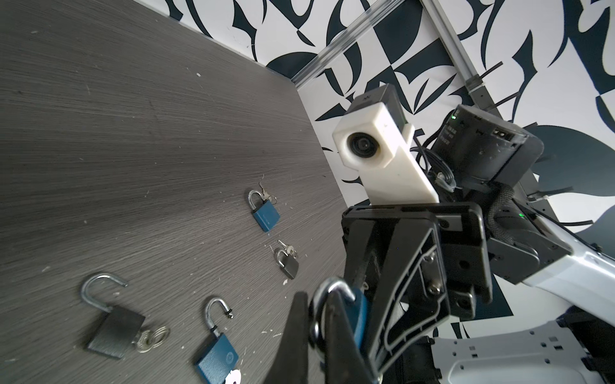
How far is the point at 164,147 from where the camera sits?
0.971 ft

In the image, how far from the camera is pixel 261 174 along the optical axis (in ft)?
1.423

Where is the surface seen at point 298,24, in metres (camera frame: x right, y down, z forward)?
(-0.048, -0.414, 0.597)

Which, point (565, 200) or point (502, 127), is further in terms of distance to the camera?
point (565, 200)

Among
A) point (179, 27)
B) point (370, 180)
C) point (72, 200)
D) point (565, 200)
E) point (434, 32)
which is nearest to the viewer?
point (370, 180)

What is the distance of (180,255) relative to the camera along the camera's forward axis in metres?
0.259

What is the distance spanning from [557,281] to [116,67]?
0.558 metres

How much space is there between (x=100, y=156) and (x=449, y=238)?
342mm

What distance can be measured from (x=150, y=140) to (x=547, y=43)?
832 millimetres

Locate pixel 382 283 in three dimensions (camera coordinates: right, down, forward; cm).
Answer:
(3.7, 5.1, 11.7)

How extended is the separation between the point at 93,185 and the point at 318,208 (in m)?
0.420

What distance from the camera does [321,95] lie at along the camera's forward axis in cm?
78.2

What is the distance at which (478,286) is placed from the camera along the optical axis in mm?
139

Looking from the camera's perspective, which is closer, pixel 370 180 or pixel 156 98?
pixel 370 180

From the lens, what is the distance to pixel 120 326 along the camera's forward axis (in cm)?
19.0

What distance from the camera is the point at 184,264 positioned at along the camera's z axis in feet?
0.848

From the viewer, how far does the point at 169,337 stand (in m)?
0.222

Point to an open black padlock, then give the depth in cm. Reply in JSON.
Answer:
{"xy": [114, 329], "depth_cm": 18.6}
